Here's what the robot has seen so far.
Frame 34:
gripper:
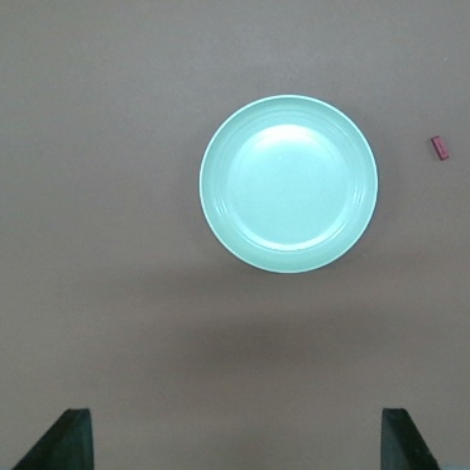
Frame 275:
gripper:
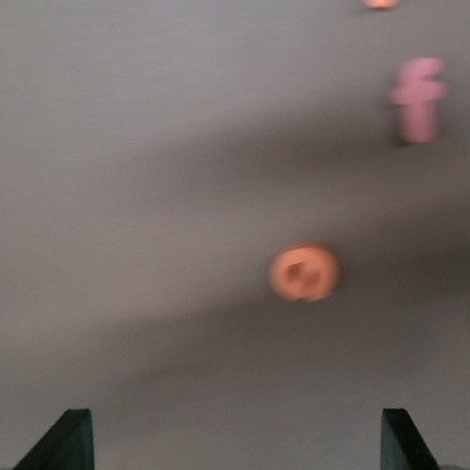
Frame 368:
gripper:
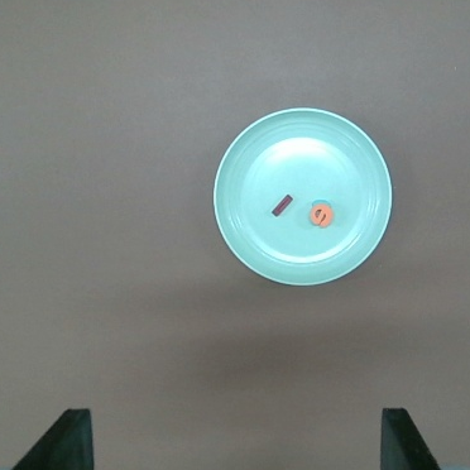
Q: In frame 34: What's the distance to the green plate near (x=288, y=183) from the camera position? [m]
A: 0.559
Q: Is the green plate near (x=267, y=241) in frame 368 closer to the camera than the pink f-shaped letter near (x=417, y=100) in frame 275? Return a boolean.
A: false
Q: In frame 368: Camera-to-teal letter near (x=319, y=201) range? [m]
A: 0.560
